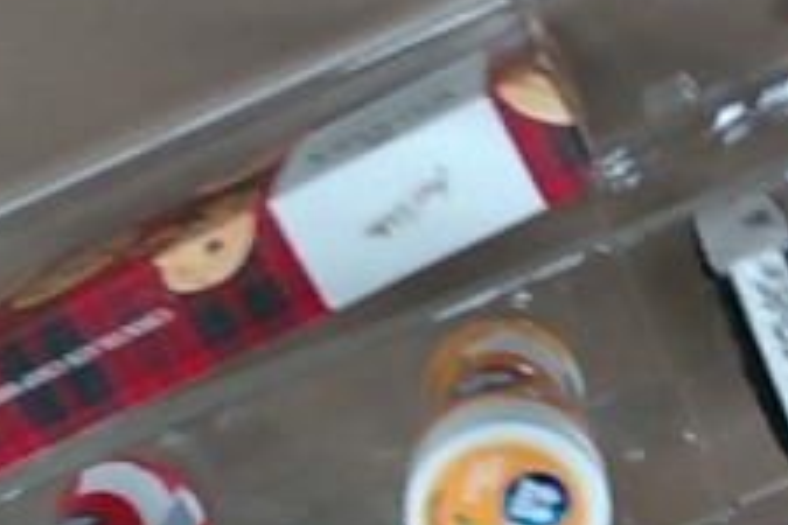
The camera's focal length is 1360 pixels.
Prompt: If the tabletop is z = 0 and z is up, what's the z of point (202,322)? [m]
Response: Roughly 0.111 meters

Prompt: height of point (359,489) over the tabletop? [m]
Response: Roughly 0.030 meters

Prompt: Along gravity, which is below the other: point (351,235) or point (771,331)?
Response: Point (351,235)

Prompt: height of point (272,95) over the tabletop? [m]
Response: Roughly 0.000 meters

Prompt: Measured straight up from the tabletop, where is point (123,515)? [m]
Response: Roughly 0.123 meters

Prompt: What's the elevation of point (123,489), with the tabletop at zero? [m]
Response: Roughly 0.109 meters

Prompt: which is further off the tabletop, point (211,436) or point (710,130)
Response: Point (211,436)

